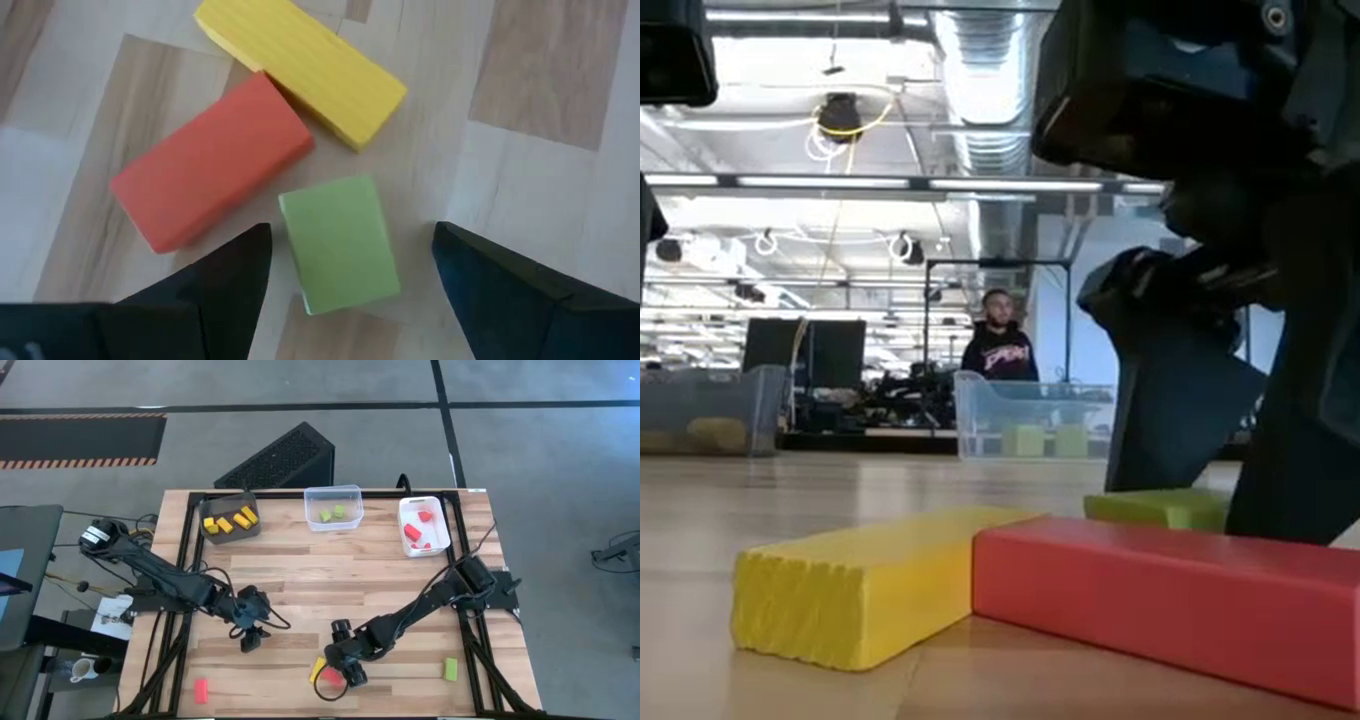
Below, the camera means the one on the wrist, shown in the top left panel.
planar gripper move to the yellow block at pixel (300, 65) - left: 1.8 centimetres, up: 5.4 centimetres
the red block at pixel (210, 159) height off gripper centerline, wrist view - up: 2.7 centimetres
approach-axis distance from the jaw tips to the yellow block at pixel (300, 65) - 1.5 centimetres
